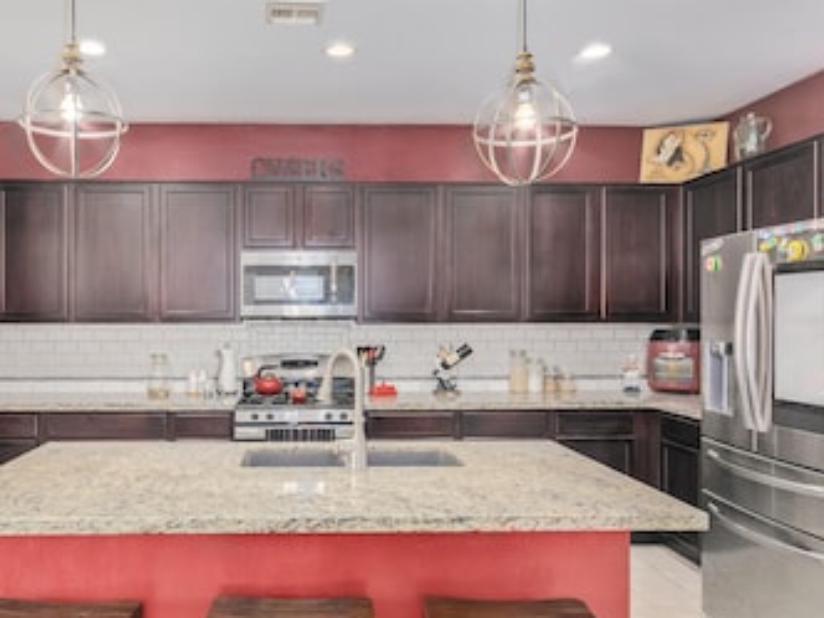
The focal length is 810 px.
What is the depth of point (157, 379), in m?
5.41
